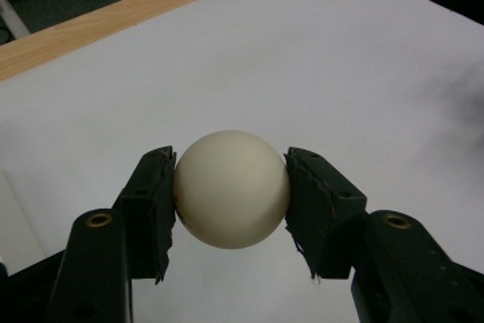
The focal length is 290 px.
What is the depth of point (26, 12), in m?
1.464
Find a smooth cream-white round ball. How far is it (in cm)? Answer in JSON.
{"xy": [231, 185], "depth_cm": 8.3}
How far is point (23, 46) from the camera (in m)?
0.393
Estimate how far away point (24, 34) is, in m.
1.325
